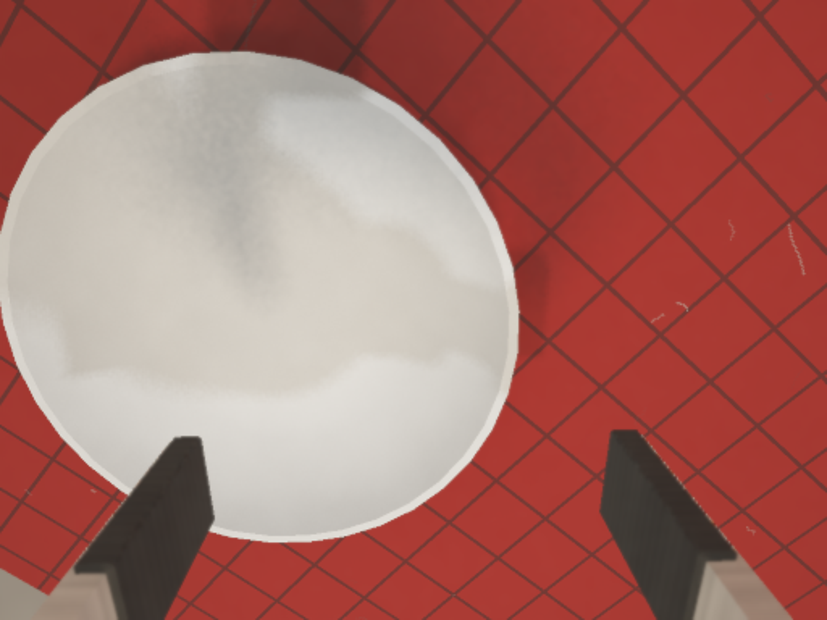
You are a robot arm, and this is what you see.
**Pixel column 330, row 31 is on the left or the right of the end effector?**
Looks like left.

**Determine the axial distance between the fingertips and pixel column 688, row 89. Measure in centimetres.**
Pixel column 688, row 89: 7.9 cm.

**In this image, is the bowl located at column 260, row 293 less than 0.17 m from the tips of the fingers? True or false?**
true

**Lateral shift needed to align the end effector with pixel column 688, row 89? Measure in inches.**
Best guess: 3.7 in right.

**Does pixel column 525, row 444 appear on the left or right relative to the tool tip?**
Hmm, right.

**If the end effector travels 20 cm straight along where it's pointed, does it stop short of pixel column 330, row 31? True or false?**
false

